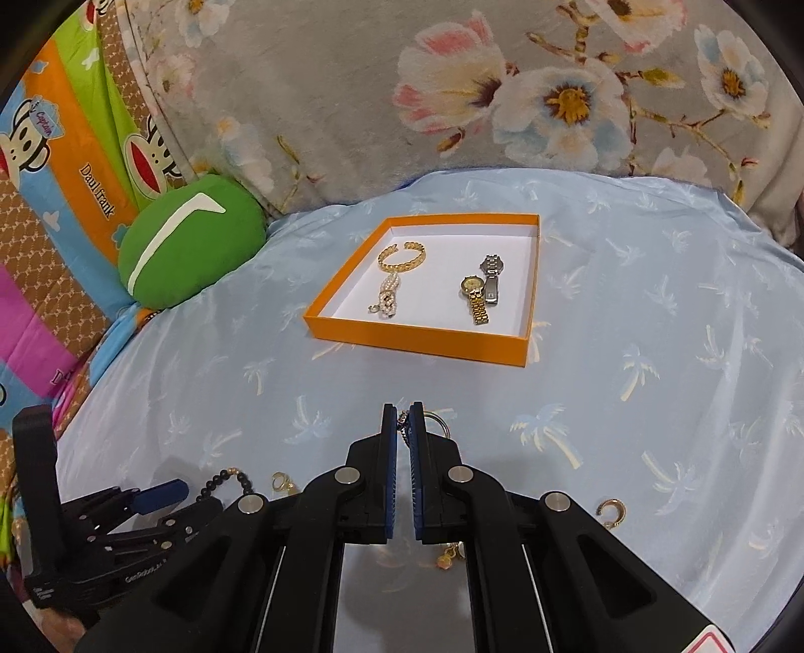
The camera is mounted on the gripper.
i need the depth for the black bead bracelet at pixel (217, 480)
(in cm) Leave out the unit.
19.9
